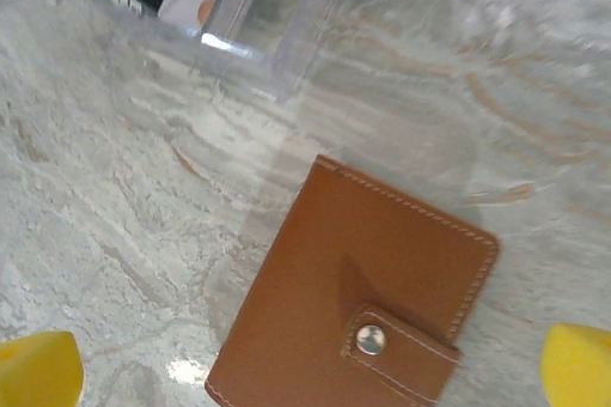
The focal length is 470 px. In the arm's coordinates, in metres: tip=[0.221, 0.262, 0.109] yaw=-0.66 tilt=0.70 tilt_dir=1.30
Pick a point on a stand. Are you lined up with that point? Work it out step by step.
Stand: pixel (281, 0)
Going straight down, the gripper lands at: (378, 313)
Offset right in the image ≈ -0.041 m
Offset up in the image ≈ 0.138 m
Image right, in the arm's axes = (cos(yaw), sin(yaw)) = (cos(-0.66), sin(-0.66)) = (0.790, -0.613)
Image up, in the arm's axes = (-sin(yaw), cos(yaw)) = (0.613, 0.790)
Move = offset right * image right + offset up * image up = -0.041 * (0.790, -0.613) + 0.138 * (0.613, 0.790) = (0.052, 0.134) m
Goal = tip + move = (0.221, 0.262) + (0.052, 0.134) = (0.273, 0.396) m
Length of the move = sqrt(0.052^2 + 0.134^2) = 0.144 m
Lined up (within 0.02 m)? 0.144 >= 0.02, so no
